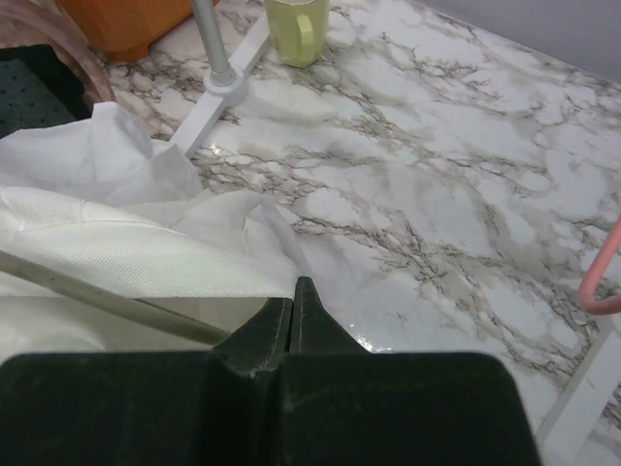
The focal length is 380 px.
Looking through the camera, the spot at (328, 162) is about 494 mm away.
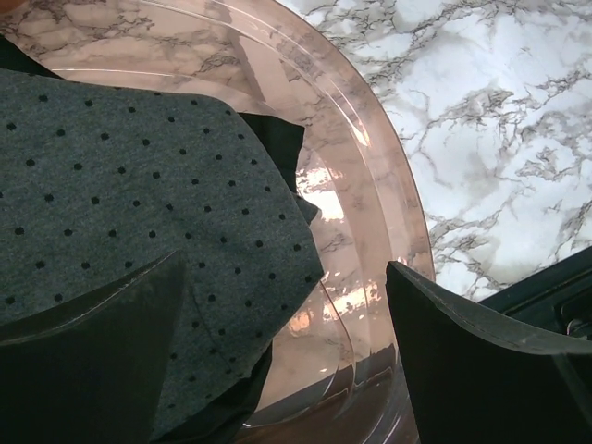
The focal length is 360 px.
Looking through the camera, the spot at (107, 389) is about 92 mm away.
